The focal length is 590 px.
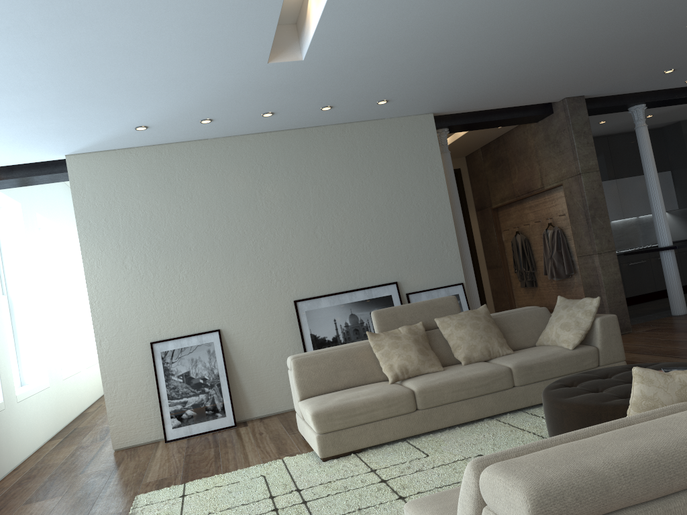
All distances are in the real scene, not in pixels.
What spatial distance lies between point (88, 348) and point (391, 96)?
825 centimetres

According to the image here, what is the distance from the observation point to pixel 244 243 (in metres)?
6.33

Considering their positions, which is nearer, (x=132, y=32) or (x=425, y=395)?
(x=132, y=32)

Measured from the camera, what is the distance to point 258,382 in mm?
6236

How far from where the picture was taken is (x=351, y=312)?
21.2 feet

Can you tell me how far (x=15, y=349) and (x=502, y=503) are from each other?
303 inches

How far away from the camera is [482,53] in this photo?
5.26 meters

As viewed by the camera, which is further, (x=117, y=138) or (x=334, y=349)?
(x=117, y=138)

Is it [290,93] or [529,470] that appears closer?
[529,470]

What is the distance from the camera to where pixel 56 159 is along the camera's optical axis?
6080 mm

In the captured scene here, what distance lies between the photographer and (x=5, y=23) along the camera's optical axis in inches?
132

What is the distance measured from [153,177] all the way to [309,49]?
252 cm

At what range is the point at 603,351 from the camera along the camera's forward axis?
4.70 meters

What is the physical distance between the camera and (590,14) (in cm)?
480

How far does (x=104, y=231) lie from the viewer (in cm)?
602

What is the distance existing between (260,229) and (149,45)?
2.71 metres

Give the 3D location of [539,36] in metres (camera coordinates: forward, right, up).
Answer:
(5.09, 1.68, 1.89)

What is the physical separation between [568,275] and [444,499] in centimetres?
646

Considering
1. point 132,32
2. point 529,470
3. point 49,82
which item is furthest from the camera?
point 49,82

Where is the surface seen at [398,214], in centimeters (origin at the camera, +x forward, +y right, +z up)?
(675, 63, 49)

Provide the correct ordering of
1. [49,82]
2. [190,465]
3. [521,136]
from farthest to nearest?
[521,136] → [190,465] → [49,82]

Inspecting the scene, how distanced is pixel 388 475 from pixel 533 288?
239 inches

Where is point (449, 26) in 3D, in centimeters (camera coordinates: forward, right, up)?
(452, 80, 176)
